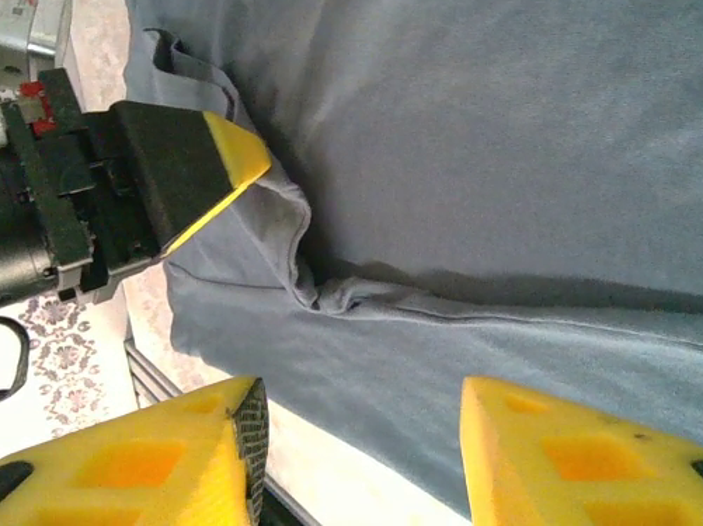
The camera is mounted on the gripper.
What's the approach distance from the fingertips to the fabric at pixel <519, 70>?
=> Only counting the approach direction, the fabric at pixel <519, 70> is forward of the fingertip plane by 11.2 centimetres.
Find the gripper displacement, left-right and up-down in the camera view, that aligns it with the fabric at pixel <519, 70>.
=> The in-plane displacement between the gripper axis and the fabric at pixel <519, 70> amounts to 5.3 centimetres to the right and 3.0 centimetres up.
